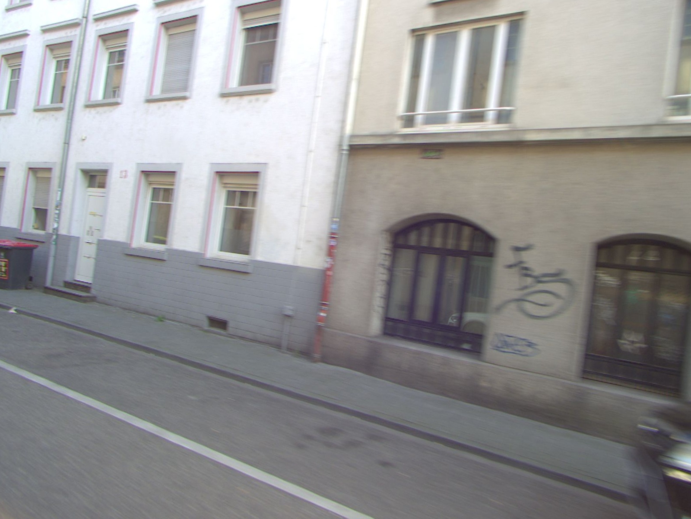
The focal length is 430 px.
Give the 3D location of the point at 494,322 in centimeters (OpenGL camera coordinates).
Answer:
(199, -81, -561)

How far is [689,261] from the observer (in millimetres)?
4941

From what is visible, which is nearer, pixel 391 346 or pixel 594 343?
pixel 594 343

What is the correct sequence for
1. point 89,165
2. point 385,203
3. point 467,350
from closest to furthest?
point 467,350 < point 385,203 < point 89,165

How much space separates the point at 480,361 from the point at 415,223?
222 cm

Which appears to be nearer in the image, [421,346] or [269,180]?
[421,346]

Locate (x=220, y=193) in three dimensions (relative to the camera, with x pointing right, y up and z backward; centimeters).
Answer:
(-246, 124, -850)

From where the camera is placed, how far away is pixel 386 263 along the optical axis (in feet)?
22.1

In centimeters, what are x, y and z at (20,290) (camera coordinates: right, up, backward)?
(-763, -72, -1022)

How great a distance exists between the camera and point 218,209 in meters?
8.47

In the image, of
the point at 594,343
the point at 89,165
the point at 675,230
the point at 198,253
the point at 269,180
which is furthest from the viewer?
the point at 89,165

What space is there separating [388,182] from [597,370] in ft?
12.4

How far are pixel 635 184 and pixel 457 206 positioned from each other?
83.7 inches

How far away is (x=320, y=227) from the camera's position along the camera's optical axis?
7130 millimetres

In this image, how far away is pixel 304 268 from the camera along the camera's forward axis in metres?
7.14

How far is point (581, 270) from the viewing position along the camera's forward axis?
5.18 m

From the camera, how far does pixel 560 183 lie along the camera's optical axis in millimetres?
5393

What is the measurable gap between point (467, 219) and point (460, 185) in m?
0.49

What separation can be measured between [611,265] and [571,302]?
0.75m

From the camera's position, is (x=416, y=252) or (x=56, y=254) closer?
(x=416, y=252)

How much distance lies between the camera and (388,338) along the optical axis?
6700 mm

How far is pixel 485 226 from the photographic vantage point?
5.78 metres

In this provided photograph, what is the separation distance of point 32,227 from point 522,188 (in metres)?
12.2
